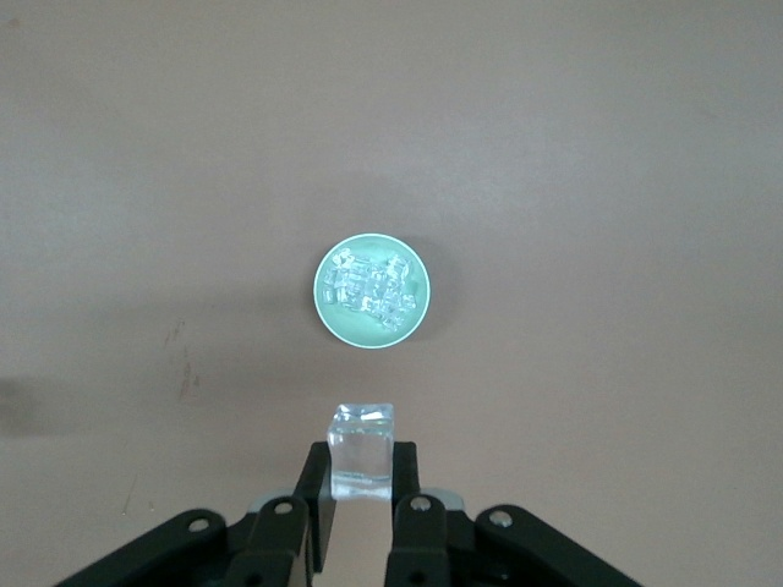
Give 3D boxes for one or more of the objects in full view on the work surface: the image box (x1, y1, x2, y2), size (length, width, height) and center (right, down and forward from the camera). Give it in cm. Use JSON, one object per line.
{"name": "mint green bowl", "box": [313, 234, 431, 349], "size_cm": [13.6, 13.5, 3.5], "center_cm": [-2.3, -0.4, 58.1]}

